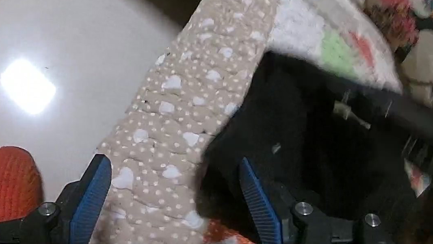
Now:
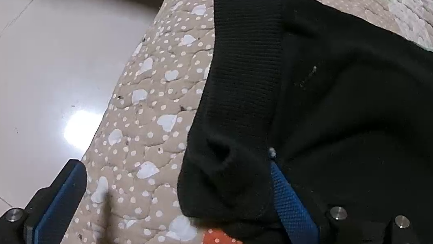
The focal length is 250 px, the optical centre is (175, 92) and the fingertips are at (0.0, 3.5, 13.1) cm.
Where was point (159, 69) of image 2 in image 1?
[187, 91]
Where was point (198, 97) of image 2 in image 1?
[217, 126]
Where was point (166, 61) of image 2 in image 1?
[193, 87]
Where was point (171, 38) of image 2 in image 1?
[199, 67]
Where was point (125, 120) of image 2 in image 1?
[151, 125]
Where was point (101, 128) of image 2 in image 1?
[123, 123]
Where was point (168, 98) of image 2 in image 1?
[193, 119]
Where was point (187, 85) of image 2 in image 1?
[209, 114]
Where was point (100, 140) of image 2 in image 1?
[123, 133]
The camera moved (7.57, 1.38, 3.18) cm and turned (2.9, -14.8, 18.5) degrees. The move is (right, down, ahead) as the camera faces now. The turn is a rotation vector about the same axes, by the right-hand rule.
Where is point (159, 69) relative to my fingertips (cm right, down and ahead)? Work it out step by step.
Match in image 1: (187, 91)
Lens distortion: small
With the camera's turn undone = (187, 91) rotated by (-2.9, 14.8, -18.5) degrees = (254, 89)
Parallax in x = 254 - 159 = 95 px
Pixels from centre = 254 - 175 = 79 px
Depth = (focal length * move right - pixels from centre * move ahead) / parallax = (250 * 7.57 - 79 * 3.18) / 95 = (1892.5 - 251.22) / 95 = 1641.28 / 95 = 17.3 cm
Right of the camera = (x - centre x) * depth / focal length = (159 - 175) * 17.3 / 250 = -1.1 cm
Down from the camera = (y - centre y) * depth / focal length = (69 - 92) * 17.3 / 250 = -1.6 cm
Offset = (right, down, depth) - fingertips = (-1.1, -1.6, 17.3) - (0.0, 3.5, 13.1) = (-1.1, -5.1, 4.2) cm
If I closed now, would that point be between the fingertips? no
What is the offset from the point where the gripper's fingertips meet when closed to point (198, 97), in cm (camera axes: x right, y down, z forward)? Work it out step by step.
Match in image 1: (217, 126)
Lens distortion: small
With the camera's turn undone = (217, 126) rotated by (-2.9, 14.8, -18.5) degrees = (300, 115)
Parallax in x = 300 - 198 = 102 px
Pixels from centre = 300 - 175 = 125 px
Depth = (focal length * move right - pixels from centre * move ahead) / parallax = (250 * 7.57 - 125 * 3.18) / 102 = (1892.5 - 397.5) / 102 = 1495 / 102 = 14.7 cm
Right of the camera = (x - centre x) * depth / focal length = (198 - 175) * 14.7 / 250 = 1.4 cm
Down from the camera = (y - centre y) * depth / focal length = (97 - 92) * 14.7 / 250 = 0.3 cm
Offset = (right, down, depth) - fingertips = (1.4, 0.3, 14.7) - (0.0, 3.5, 13.1) = (1.4, -3.2, 1.6) cm
If I closed now, would that point be between the fingertips? no
